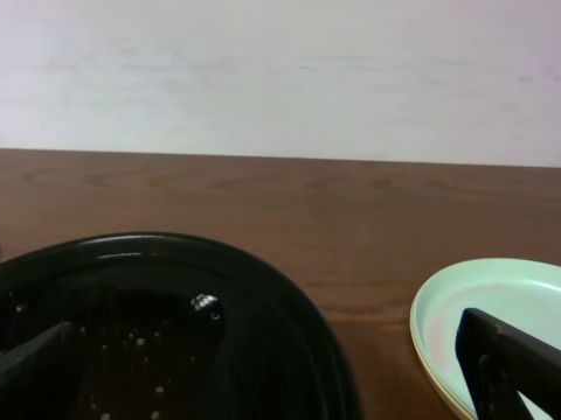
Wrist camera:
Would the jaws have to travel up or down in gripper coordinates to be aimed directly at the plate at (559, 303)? down
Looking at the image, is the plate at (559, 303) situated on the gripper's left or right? right
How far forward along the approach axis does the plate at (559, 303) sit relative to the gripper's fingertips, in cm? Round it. 18
